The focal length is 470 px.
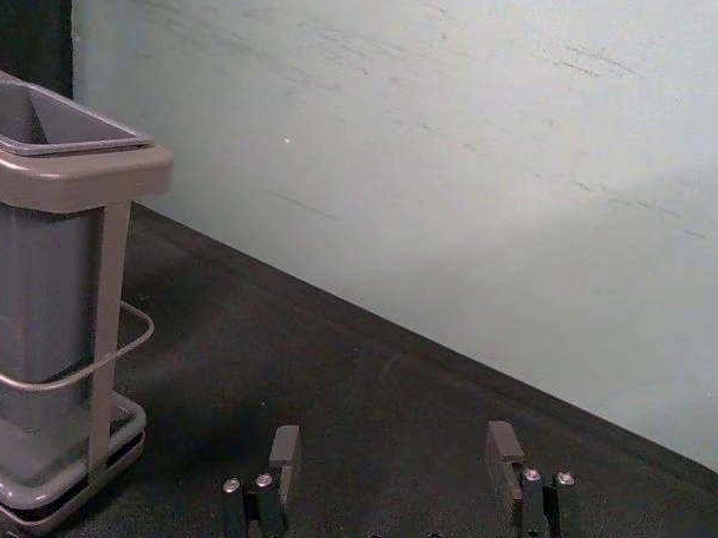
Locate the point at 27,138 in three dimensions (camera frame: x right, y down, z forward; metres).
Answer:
(-0.133, -0.053, 0.186)

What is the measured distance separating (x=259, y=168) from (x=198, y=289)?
426mm

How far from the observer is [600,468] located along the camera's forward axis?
338 mm

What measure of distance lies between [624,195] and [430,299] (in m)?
0.311

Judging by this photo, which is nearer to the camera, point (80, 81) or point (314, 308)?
point (314, 308)

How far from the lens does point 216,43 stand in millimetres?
707

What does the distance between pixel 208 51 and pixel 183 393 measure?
61.1 cm

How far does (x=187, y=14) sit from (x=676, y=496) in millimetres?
832

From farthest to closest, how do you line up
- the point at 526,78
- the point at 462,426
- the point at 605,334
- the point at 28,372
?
1. the point at 605,334
2. the point at 526,78
3. the point at 462,426
4. the point at 28,372

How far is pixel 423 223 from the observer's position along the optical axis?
707 millimetres

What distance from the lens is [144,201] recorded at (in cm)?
86.7

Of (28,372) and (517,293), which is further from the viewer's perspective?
(517,293)

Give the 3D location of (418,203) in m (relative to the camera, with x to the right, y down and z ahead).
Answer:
(0.089, -0.098, 0.698)

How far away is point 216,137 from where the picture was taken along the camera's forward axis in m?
0.766

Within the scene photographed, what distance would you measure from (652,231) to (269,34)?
600 mm

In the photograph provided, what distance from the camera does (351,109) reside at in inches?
26.71

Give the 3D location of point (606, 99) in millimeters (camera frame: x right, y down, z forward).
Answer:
(307, -211, 571)

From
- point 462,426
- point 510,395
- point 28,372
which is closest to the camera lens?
point 28,372

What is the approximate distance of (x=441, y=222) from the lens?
69.7 cm

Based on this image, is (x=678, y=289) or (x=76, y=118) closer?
(x=76, y=118)

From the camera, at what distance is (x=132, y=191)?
15.2 centimetres

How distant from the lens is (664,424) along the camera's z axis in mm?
698

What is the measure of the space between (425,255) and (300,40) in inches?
14.42
